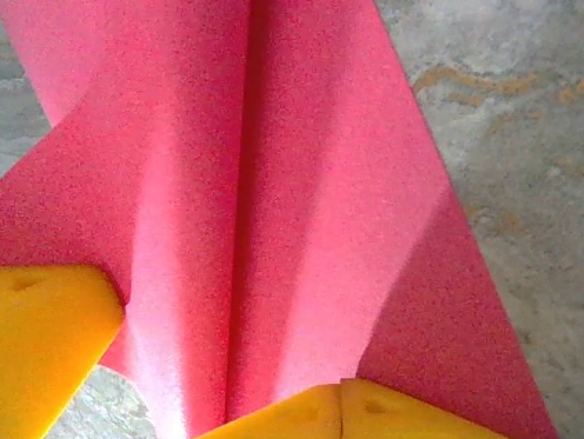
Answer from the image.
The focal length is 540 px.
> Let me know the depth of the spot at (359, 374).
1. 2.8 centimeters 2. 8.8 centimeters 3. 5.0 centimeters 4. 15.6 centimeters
2
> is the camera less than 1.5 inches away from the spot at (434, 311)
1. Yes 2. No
2
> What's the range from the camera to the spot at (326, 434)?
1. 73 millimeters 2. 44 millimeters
1
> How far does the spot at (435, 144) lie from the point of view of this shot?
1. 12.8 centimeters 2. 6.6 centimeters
2
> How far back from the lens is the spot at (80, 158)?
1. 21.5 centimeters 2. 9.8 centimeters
2
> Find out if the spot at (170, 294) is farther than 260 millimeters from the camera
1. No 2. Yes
1
